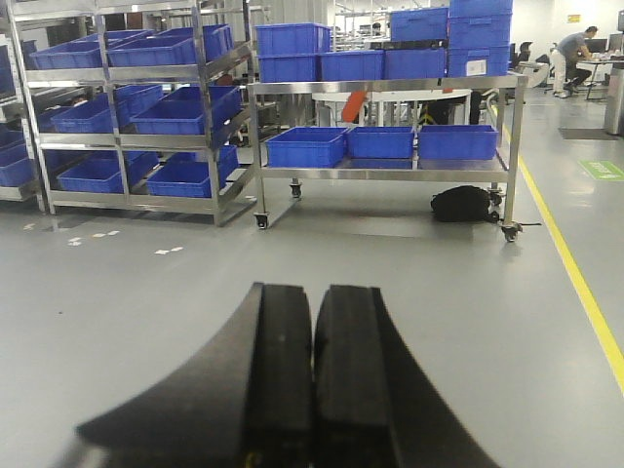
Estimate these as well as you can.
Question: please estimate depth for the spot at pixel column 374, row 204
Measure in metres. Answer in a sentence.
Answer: From the viewpoint of this photo, the spot at pixel column 374, row 204 is 3.27 metres away.

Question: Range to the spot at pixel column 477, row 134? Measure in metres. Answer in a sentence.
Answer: From the viewpoint of this photo, the spot at pixel column 477, row 134 is 2.81 metres away.

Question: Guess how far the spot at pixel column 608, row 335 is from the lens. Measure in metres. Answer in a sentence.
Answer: The depth of the spot at pixel column 608, row 335 is 1.72 metres.

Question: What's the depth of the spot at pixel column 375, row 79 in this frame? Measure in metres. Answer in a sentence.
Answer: The distance between the lens and the spot at pixel column 375, row 79 is 2.56 metres.

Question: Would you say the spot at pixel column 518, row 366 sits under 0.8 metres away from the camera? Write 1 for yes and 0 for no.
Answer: 0

